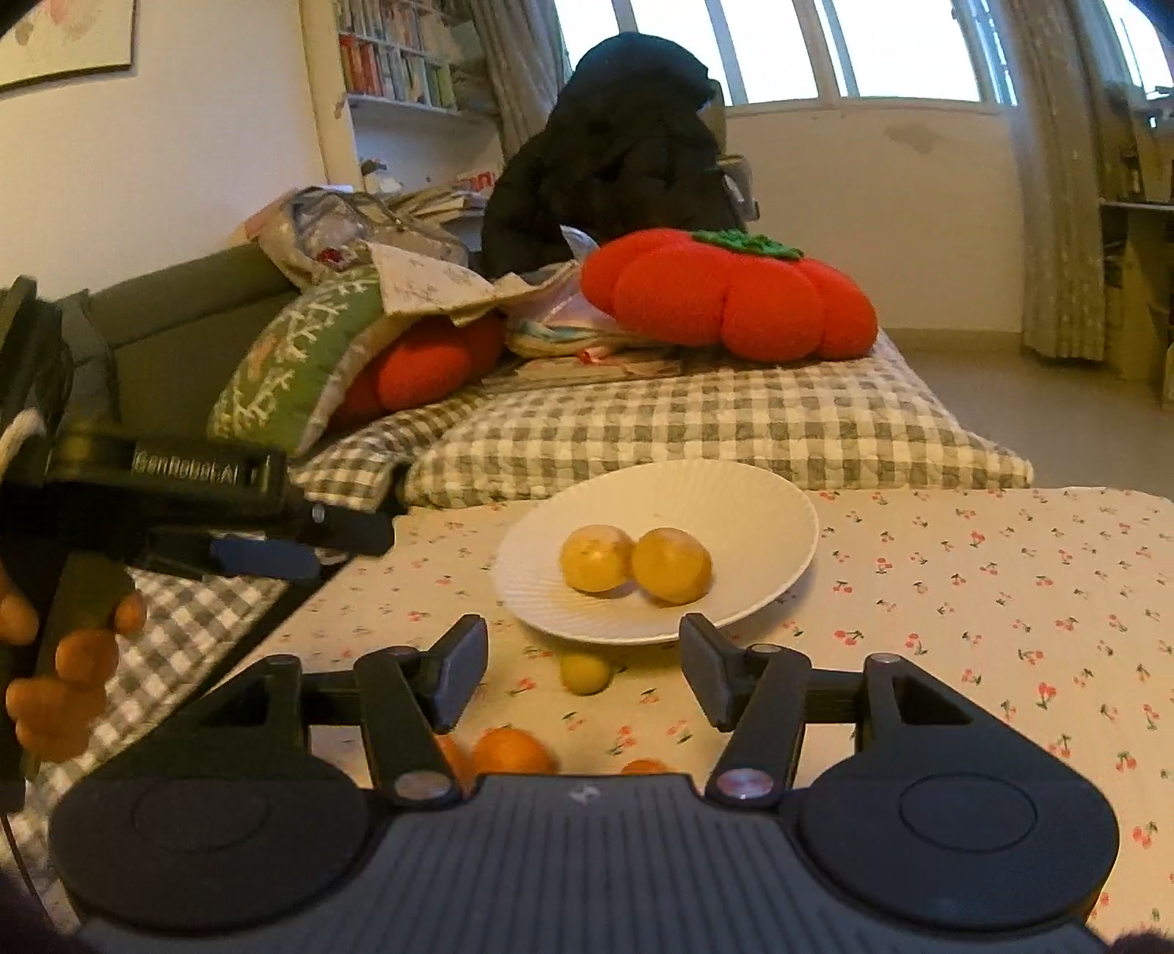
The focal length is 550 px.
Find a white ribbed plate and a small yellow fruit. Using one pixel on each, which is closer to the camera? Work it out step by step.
White ribbed plate: at (752, 518), depth ≈ 37.0 cm
Small yellow fruit: at (670, 564), depth ≈ 31.6 cm
Comparison: 31.6 < 37.0
Answer: small yellow fruit
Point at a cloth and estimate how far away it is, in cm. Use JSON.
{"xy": [1037, 601], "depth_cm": 25.7}
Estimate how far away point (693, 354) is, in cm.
64.5
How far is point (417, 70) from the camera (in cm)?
149.6
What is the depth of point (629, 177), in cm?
112.1
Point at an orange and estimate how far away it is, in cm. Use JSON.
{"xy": [507, 750], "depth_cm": 23.3}
